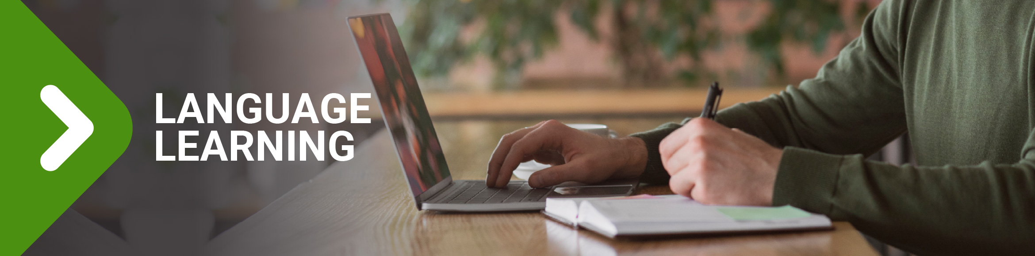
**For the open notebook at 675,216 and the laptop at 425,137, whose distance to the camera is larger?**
The farther one is the laptop.

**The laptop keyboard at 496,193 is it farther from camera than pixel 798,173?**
yep

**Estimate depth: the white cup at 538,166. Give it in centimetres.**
About 138.9 centimetres.

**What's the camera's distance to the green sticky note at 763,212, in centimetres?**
Somewhere near 98.8 centimetres.

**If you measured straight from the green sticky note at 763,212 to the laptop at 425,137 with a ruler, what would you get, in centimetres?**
I'd say 45.8 centimetres.

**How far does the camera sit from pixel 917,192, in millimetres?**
Roughly 986 millimetres.

